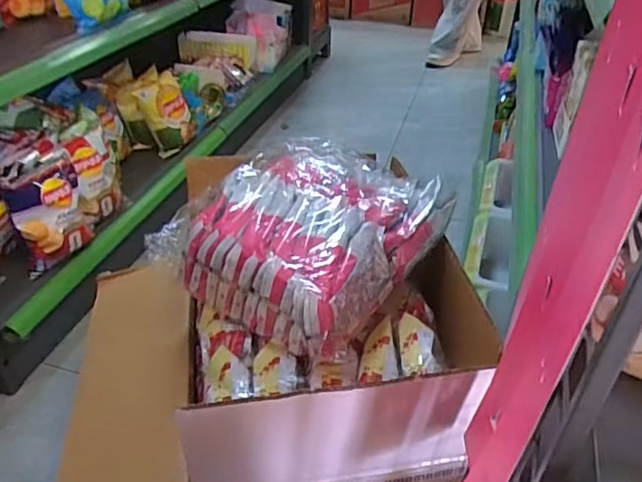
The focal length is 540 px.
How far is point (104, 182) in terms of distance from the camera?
1.183 m

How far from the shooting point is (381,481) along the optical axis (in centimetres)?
61.6

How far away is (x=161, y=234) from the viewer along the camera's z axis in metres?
0.731

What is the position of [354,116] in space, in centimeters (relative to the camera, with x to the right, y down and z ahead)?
(14.2, -53.0, 231.4)

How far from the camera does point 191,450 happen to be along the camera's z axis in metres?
0.516

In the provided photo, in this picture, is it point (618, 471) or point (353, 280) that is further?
point (353, 280)

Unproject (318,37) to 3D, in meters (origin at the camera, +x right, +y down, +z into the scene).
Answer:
(-0.013, -0.966, 2.579)

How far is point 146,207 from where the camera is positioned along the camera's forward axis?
1.264 m

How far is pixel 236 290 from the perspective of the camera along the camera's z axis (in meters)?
0.629

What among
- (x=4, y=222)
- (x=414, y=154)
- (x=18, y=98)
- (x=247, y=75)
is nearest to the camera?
(x=4, y=222)

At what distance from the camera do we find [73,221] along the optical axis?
108.2cm

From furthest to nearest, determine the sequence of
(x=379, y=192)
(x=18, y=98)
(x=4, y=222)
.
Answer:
(x=18, y=98) > (x=4, y=222) > (x=379, y=192)

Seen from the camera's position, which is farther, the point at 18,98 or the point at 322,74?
the point at 322,74

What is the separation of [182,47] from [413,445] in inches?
69.04

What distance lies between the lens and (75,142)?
1.130 m

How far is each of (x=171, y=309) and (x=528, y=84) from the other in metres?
0.834

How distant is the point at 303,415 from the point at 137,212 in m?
0.862

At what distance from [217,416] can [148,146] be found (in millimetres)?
1195

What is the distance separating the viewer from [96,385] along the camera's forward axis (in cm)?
71.2

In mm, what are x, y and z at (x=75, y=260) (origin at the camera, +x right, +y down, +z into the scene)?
(-492, 39, 1089)

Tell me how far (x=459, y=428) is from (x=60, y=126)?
1070 millimetres

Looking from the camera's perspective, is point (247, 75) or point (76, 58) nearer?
point (76, 58)

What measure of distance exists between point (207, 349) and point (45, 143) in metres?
0.748
